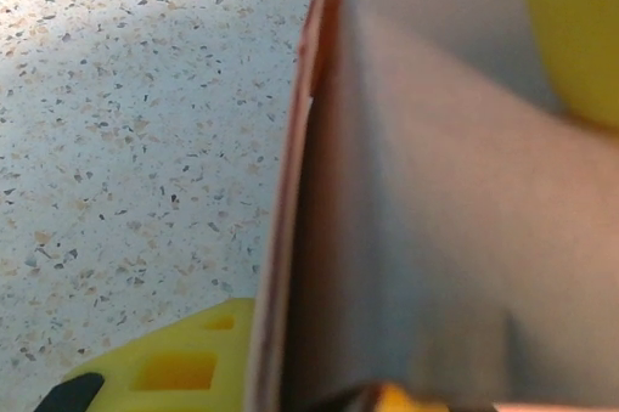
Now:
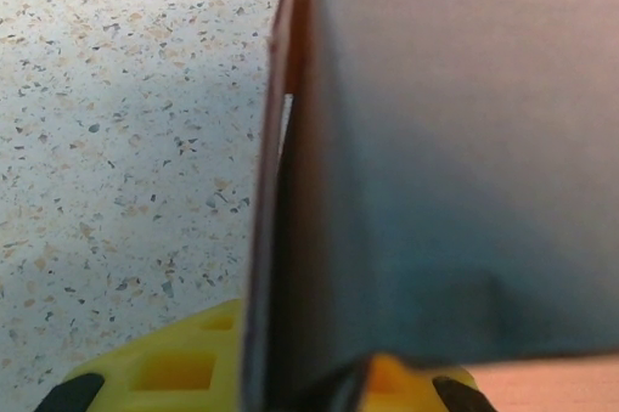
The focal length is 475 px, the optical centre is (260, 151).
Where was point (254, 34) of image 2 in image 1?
[82, 62]
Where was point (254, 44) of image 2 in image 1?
[83, 72]
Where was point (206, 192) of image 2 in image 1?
[25, 250]
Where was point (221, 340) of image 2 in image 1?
on the gripper
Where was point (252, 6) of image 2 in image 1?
[80, 31]
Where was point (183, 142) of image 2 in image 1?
out of view
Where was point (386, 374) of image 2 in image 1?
on the gripper
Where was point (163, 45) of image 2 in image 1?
out of view
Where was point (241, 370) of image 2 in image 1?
on the gripper
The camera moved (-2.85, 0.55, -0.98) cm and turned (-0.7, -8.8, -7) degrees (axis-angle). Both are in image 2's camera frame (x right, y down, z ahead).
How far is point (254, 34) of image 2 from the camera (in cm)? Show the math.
Match in image 1: (82, 62)
Lens distortion: small
With the camera's turn undone = (82, 62) rotated by (0.7, 8.8, 7) degrees = (173, 44)
Parallax in x = 173 - 254 = -81 px
Pixels from centre = 173 - 260 = -87 px
Depth = (focal length * move right - pixels from centre * move ahead) / parallax = (475 * (-2.85) - (-87) * (-0.98)) / (-81) = (-1353.75 - 85.26) / (-81) = -1439.01 / (-81) = 17.8 cm
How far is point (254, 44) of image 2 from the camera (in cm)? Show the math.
Match in image 1: (83, 72)
Lens distortion: small
With the camera's turn undone = (83, 72) rotated by (0.7, 8.8, 7) degrees = (172, 54)
Parallax in x = 172 - 254 = -82 px
Pixels from centre = 172 - 260 = -88 px
Depth = (focal length * move right - pixels from centre * move ahead) / parallax = (475 * (-2.85) - (-88) * (-0.98)) / (-82) = (-1353.75 - 86.24) / (-82) = -1439.99 / (-82) = 17.6 cm
